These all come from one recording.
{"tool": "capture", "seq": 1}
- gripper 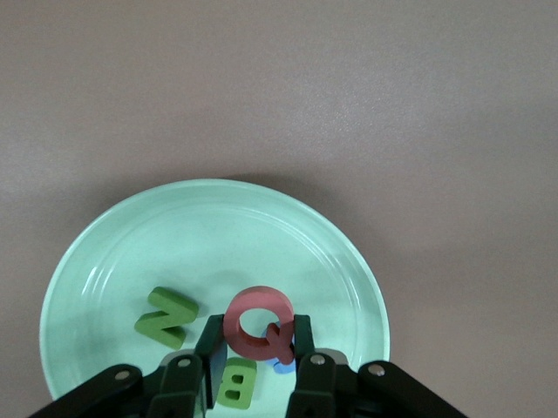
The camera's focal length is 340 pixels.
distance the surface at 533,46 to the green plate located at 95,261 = 277 millimetres
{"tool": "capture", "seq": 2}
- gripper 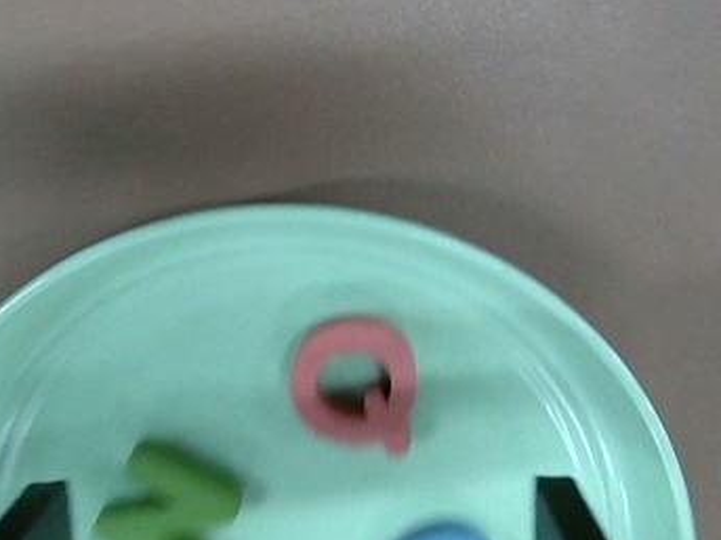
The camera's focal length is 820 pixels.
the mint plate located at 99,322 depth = 204 millimetres
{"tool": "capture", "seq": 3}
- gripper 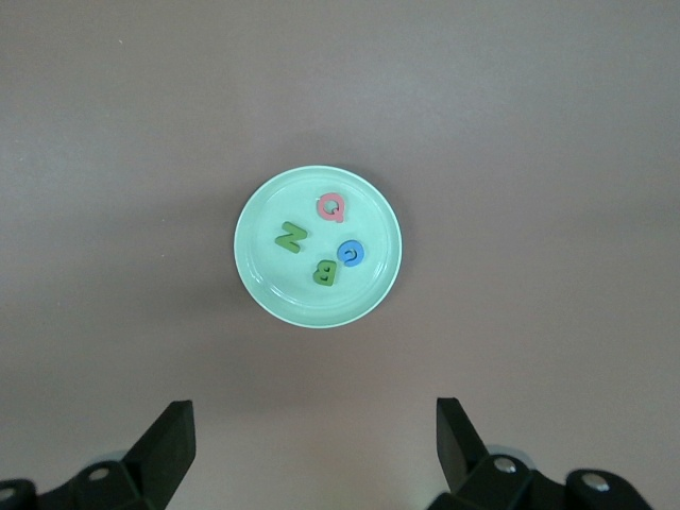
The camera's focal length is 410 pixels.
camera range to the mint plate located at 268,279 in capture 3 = 511 millimetres
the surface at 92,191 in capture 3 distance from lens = 489 millimetres
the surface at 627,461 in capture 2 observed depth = 206 millimetres
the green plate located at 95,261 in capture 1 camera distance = 195 millimetres
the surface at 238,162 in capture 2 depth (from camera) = 199 millimetres
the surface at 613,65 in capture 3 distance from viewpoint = 454 millimetres
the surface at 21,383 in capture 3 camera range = 559 millimetres
